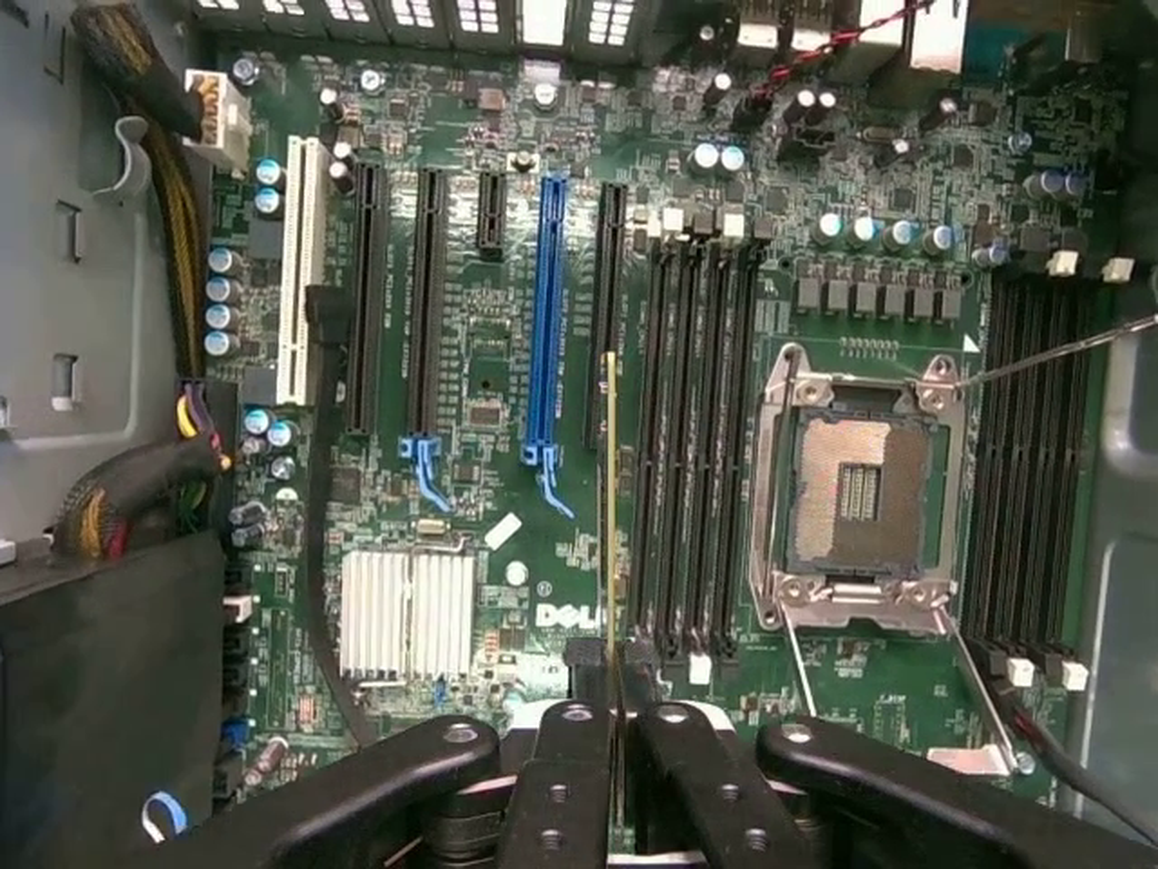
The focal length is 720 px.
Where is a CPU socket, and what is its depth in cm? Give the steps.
Position in the image: (862, 478)
Opposite edges: (850, 622), (862, 376)
Apparent size = sqrt((862 - 850)^2 + (622 - 376)^2) = 246 px
True size ≈ 8.6 cm
Distance = focal length * true size / apparent size = 720 * 8.6 / 246 = 25.2 cm
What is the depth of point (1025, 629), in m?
0.259
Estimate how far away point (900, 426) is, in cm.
25.4
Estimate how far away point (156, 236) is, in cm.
22.0
